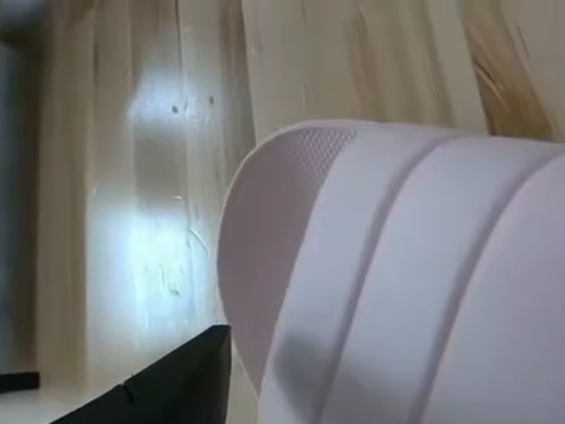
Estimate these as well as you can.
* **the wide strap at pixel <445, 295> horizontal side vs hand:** Right
